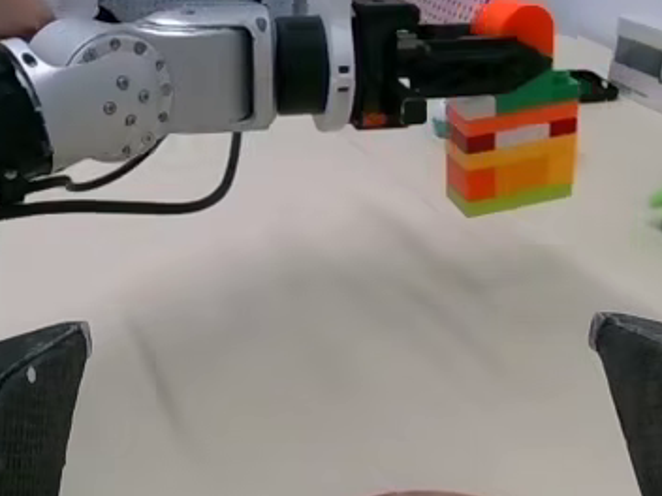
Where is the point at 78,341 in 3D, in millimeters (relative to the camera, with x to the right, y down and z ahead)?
(-34, 13, 95)

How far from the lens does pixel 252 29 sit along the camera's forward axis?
346 mm

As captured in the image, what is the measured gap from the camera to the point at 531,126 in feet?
1.363

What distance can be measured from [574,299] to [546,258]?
0.155 ft

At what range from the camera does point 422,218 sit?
1.783 feet

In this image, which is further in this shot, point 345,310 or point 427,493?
point 345,310

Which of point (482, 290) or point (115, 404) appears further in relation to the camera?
point (482, 290)

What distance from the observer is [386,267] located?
485 millimetres

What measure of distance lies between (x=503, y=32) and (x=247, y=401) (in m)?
0.227

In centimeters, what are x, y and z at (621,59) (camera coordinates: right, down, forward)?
(29.2, -18.9, 76.5)

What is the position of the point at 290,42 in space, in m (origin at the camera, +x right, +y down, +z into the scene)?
(-0.019, -0.099, 0.356)

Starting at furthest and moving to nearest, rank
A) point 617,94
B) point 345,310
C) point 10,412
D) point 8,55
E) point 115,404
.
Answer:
point 617,94 > point 345,310 > point 115,404 > point 8,55 > point 10,412

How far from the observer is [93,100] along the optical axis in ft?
1.013

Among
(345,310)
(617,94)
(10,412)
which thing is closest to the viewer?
(10,412)

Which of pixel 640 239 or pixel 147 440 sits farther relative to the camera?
pixel 640 239

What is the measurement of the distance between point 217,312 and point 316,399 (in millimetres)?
96

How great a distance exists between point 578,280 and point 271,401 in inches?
8.65

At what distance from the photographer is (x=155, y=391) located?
14.81 inches

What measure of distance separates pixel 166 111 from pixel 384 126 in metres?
0.116

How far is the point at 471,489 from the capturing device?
330 mm

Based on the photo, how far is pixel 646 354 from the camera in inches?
3.65

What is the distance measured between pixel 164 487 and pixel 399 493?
0.105m

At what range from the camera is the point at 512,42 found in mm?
376
